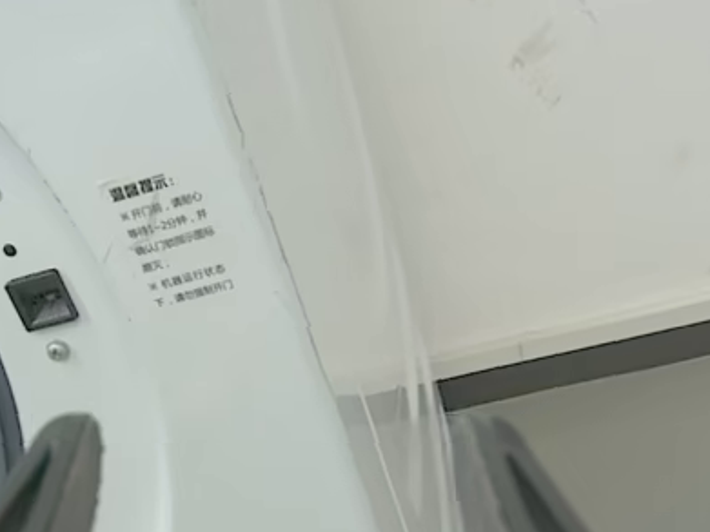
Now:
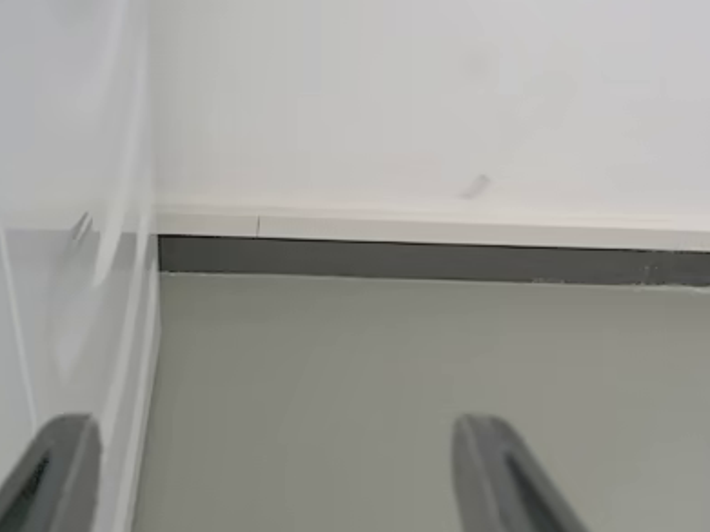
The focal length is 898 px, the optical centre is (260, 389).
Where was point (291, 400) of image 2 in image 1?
[594, 499]
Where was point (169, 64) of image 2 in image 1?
[411, 242]
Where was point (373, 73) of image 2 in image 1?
[589, 196]
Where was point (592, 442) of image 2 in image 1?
out of view
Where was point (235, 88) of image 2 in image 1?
[470, 244]
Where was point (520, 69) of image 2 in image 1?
out of view
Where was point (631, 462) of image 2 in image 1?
out of view
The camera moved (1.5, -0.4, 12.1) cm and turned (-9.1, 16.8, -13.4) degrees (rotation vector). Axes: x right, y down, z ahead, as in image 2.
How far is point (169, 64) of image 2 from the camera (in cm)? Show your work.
Same point in image 1: (411, 242)
Lens distortion: small
Corrected for the turn = (411, 242) rotated by (9.1, -16.8, 13.4) degrees = (196, 103)
Disparity in y = 103 - 64 = 39 px
Pixels from centre = 103 - 389 = -286 px
Depth = (focal length · move down - pixels from centre · move ahead) / disparity = (898 · (-0.4) - (-286) · 12.1) / 39 = (-359.2 - (-3460.6)) / 39 = 3101.4 / 39 = 79.5 cm
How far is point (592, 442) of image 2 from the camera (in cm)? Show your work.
Same point in image 1: out of view, so can't triangulate
Estimated depth ≈ 75.1 cm
